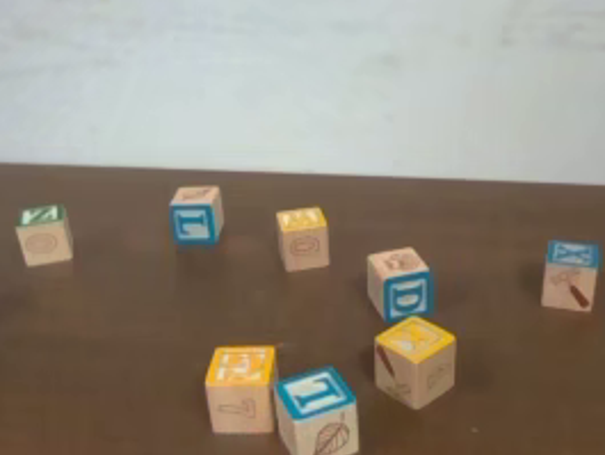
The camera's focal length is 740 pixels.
The width of the yellow-faced cube near (243, 364) is 1.2 inches.
Relative to the camera, the yellow-faced cube near (243, 364) sits at a depth of 14.2 inches.
